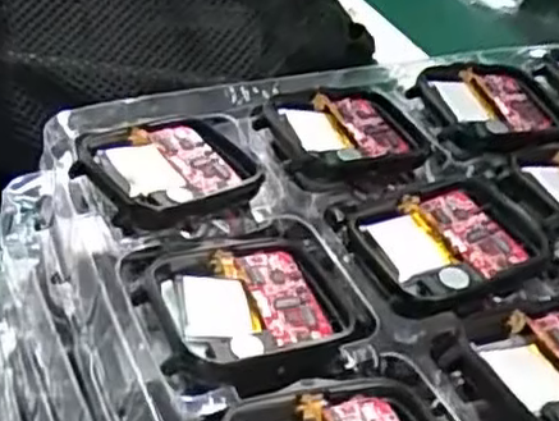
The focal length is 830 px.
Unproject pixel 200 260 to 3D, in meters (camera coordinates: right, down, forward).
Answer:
(-0.020, 0.012, 0.206)

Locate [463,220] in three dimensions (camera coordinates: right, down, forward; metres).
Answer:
(0.049, 0.003, 0.225)

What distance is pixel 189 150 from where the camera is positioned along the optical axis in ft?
0.77

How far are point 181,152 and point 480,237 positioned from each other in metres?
0.08

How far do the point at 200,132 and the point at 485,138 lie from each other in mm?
87

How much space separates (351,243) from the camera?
22.0 centimetres

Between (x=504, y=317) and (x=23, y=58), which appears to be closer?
(x=504, y=317)

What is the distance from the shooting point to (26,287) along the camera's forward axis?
0.26 m

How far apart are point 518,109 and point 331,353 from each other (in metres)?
0.13

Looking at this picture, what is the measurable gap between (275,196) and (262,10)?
0.23 meters

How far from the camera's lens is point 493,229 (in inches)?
8.77

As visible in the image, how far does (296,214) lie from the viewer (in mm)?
230

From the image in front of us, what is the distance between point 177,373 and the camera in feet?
0.59

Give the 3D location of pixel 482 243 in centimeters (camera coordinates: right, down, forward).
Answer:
(5.2, 0.8, 21.9)

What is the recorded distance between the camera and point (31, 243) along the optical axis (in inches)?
10.16

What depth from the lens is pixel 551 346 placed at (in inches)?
7.64

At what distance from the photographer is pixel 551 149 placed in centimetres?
25.4

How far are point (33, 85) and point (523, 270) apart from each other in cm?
25.8
